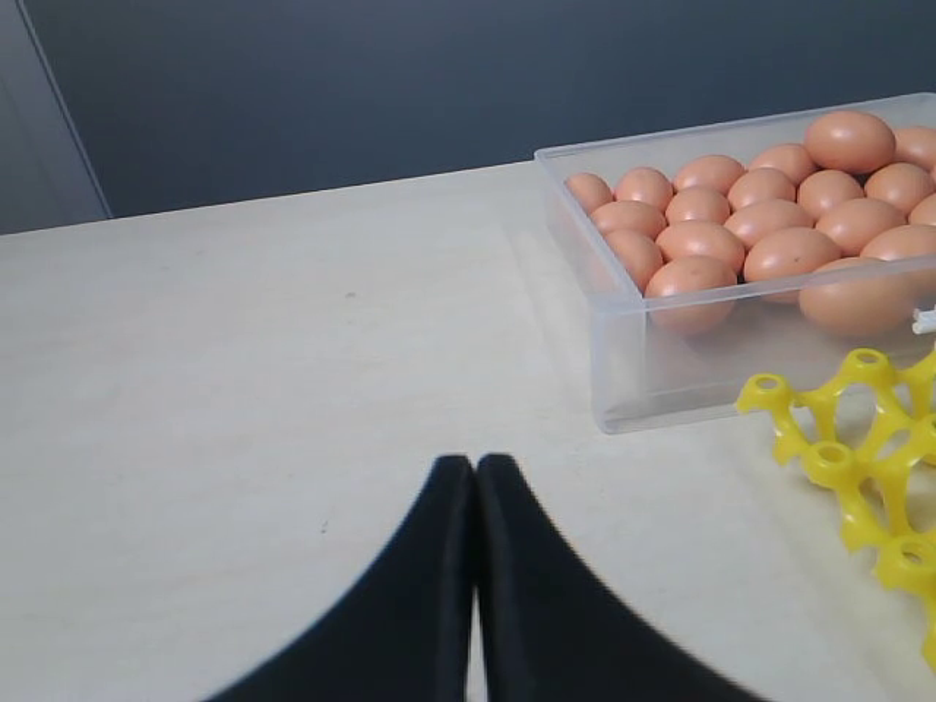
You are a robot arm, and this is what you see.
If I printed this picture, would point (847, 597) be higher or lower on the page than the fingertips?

lower

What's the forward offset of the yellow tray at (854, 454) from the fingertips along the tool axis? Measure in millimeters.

153

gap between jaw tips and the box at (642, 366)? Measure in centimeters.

24

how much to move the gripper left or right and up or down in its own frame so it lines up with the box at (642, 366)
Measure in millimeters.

84 to the right, 71 down

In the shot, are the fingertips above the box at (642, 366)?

no

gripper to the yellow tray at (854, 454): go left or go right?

right

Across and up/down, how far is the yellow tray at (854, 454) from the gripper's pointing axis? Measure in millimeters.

155 to the right, 81 down

